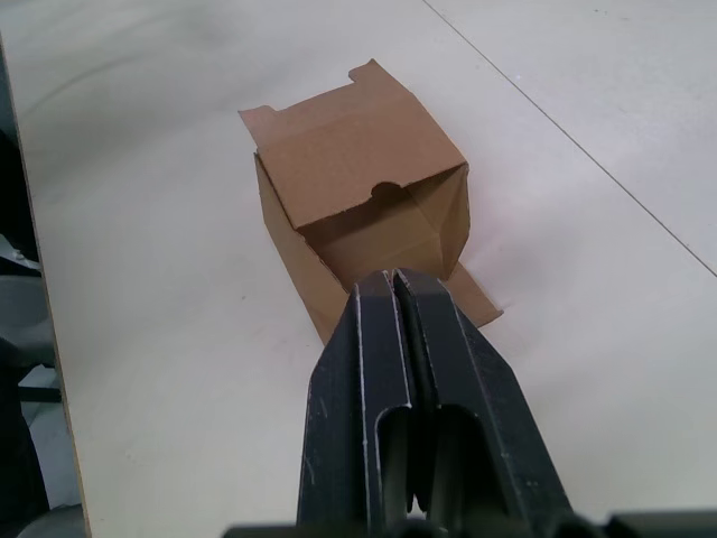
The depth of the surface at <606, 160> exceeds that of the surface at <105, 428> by seven centimetres.
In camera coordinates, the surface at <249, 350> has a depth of twenty-five centimetres.
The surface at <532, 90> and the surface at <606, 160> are nine centimetres apart.
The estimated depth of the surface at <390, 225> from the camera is twenty-eight centimetres.
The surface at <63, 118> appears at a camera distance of thirty-six centimetres.
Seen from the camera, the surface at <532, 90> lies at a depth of thirty-five centimetres.
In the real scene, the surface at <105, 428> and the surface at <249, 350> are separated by eight centimetres, point to point.
